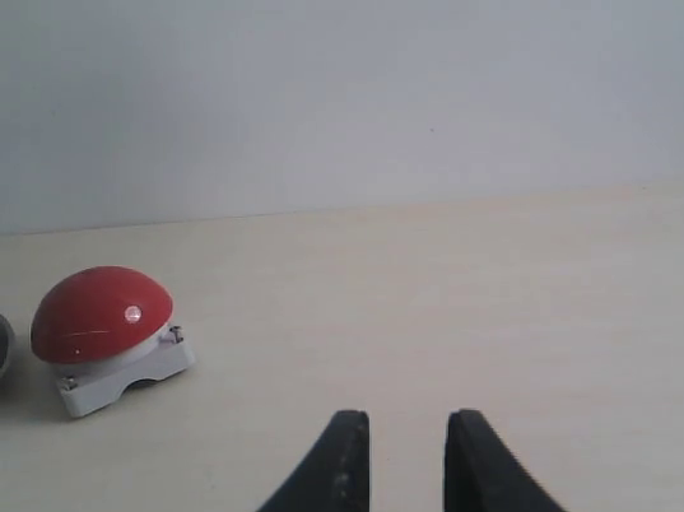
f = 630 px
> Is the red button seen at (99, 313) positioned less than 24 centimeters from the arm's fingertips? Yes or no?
no
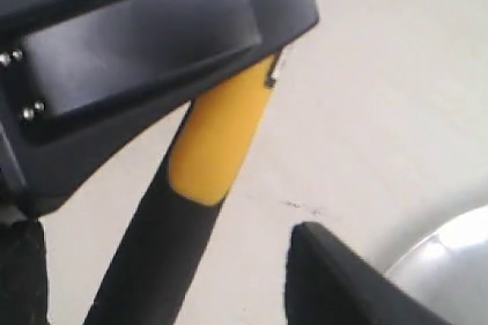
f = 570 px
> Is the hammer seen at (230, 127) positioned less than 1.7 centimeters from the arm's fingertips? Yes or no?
no
